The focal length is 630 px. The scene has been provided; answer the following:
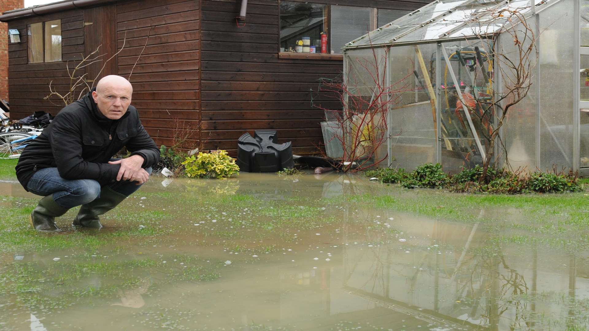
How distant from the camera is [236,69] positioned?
11.9 meters

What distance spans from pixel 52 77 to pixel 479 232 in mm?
13289

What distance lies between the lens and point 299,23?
12.5 meters

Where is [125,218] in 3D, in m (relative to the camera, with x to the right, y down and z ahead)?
(-1.73, 0.55, 6.45)

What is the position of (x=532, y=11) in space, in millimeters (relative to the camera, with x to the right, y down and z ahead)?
(3459, -2234, 9133)

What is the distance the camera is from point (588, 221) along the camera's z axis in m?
6.28

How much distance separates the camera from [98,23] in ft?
45.7

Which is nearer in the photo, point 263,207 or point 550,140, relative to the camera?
point 263,207

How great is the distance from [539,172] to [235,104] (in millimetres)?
5629

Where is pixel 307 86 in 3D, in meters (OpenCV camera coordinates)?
(0.26, -1.61, 12.88)

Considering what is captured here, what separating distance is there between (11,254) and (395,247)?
3077mm

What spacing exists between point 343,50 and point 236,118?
7.85ft

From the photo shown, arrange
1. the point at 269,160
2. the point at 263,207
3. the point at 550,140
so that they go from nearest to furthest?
1. the point at 263,207
2. the point at 550,140
3. the point at 269,160

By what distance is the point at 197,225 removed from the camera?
20.4ft

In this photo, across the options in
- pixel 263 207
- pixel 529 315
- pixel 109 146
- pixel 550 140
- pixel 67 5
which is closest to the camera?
pixel 529 315

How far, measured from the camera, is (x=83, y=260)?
15.5ft

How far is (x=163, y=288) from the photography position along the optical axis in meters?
4.06

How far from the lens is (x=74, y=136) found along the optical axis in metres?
5.11

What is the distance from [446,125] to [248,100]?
407 cm

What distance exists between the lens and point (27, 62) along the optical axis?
17.5 m

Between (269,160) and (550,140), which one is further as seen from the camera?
(269,160)

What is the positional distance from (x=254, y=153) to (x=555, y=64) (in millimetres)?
5140

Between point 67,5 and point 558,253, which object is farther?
point 67,5
